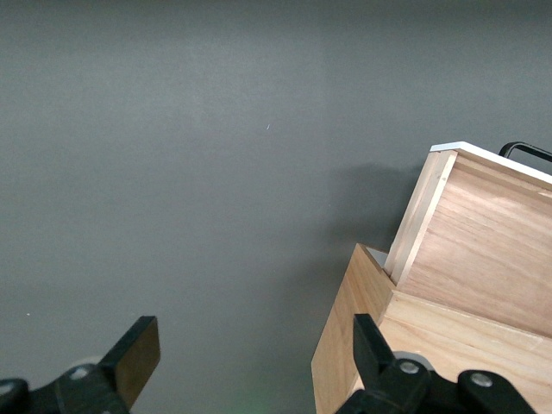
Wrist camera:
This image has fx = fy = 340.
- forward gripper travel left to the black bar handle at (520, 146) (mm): 275
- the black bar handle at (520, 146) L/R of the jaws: right
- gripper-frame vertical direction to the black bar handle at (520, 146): up
